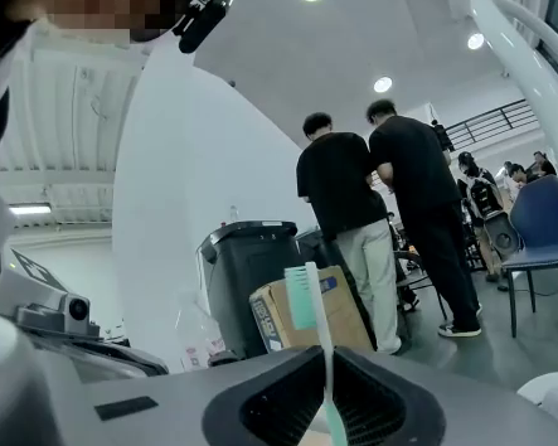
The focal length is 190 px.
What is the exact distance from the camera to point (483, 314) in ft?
2.493

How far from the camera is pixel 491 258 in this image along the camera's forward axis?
4.046 ft

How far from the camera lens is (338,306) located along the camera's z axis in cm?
90.7

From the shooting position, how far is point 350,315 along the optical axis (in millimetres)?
933

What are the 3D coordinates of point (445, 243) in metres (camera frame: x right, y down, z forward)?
(0.916, 0.087, 0.802)

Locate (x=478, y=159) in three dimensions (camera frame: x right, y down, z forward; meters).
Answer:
(4.918, -1.941, 3.221)

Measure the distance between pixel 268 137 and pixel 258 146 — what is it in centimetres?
47.5

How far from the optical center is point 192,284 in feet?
4.175

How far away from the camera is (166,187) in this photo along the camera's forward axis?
4.684ft

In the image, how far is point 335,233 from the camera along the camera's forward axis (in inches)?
42.77

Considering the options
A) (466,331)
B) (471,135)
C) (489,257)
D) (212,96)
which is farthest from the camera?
(471,135)

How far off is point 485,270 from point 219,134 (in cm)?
368.9

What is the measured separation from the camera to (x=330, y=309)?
2.822 ft

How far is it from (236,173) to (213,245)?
1115 millimetres

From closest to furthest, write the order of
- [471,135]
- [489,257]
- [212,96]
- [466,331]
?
[466,331] < [489,257] < [212,96] < [471,135]

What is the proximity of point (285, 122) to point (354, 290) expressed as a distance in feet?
20.165

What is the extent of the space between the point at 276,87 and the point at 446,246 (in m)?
5.609

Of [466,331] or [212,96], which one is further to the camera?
[212,96]

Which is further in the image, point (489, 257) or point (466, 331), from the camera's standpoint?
point (489, 257)

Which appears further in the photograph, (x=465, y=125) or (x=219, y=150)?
(x=465, y=125)

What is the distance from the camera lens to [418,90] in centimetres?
442.4

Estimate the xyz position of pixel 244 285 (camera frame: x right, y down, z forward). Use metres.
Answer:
(-0.169, 0.290, 0.888)

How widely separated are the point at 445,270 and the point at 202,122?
2.508 meters
